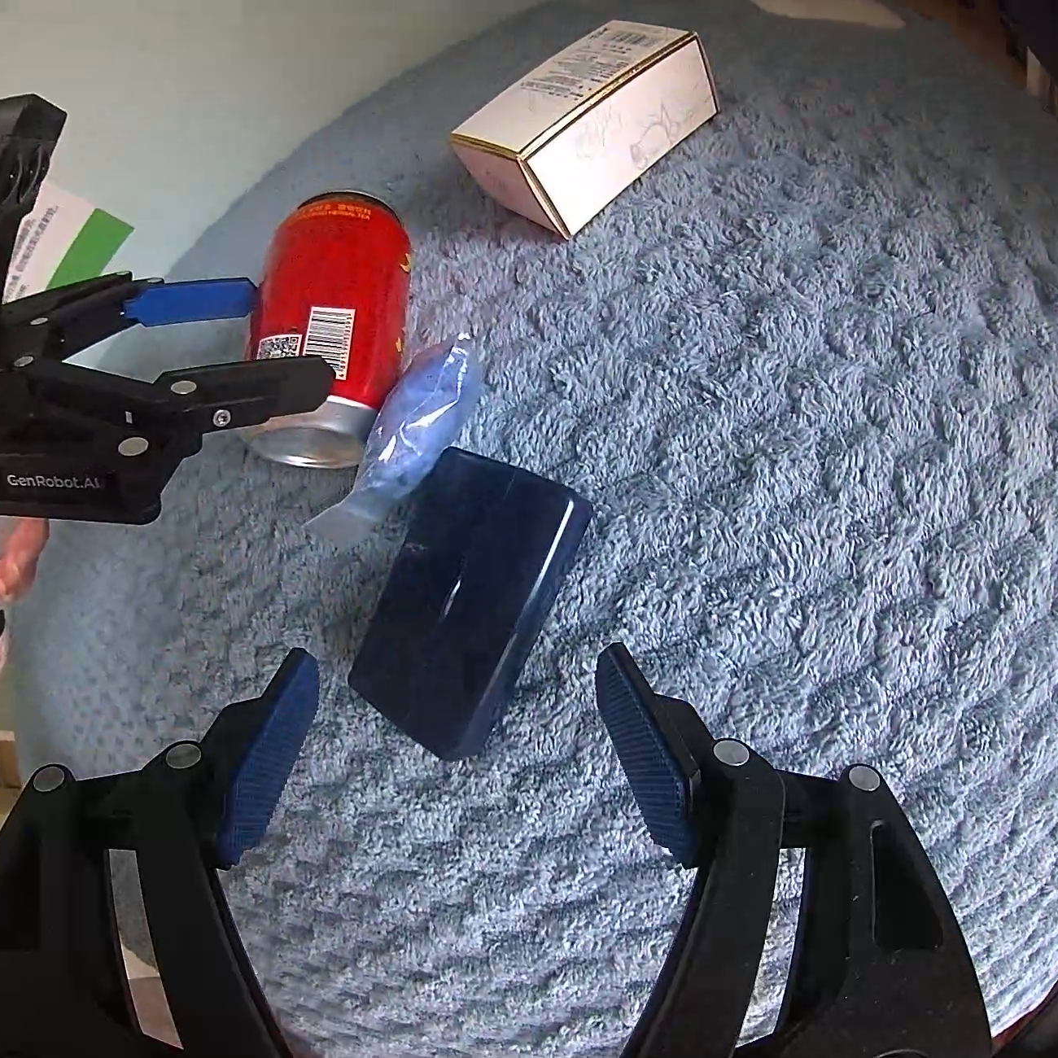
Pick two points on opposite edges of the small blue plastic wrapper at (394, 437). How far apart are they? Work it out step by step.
Actual size: about 2.3 cm
Edges: (373, 424), (434, 462)
Size in the image = sqrt((434 - 373)^2 + (462 - 424)^2) = 72 px
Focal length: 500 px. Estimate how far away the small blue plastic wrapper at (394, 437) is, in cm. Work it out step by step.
Depth = focal length * actual size / size in the image = 500 * 2.3 / 72 = 16.0 cm
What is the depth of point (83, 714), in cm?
33.7
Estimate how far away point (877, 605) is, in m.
0.101
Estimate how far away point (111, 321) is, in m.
0.148
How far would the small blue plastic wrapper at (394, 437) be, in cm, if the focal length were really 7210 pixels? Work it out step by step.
Depth = focal length * actual size / size in the image = 7210 * 2.3 / 72 = 230.3 cm
